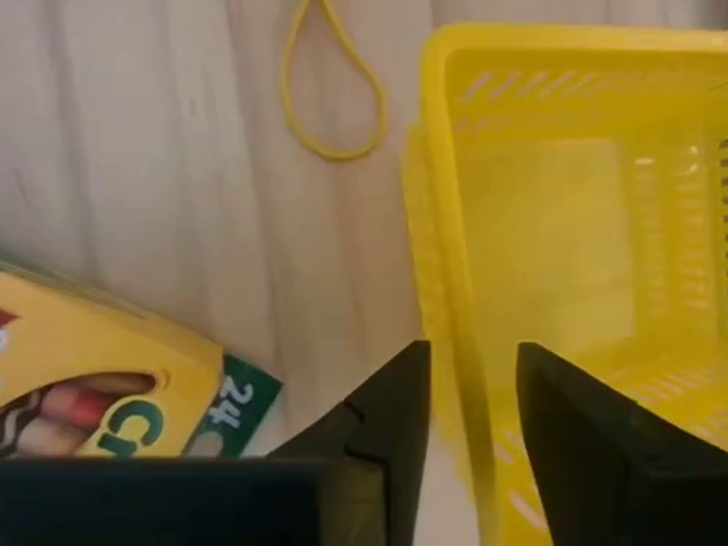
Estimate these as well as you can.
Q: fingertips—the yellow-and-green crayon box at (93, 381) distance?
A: 8 cm
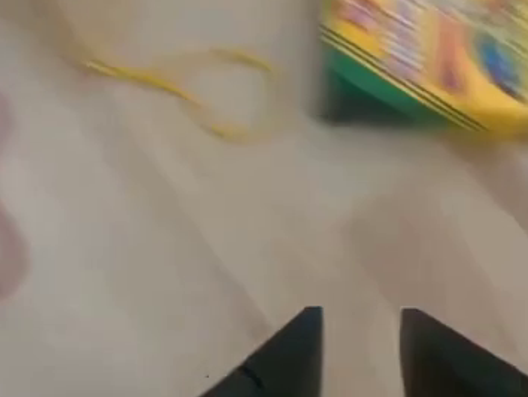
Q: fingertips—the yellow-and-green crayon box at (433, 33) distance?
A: 14 cm
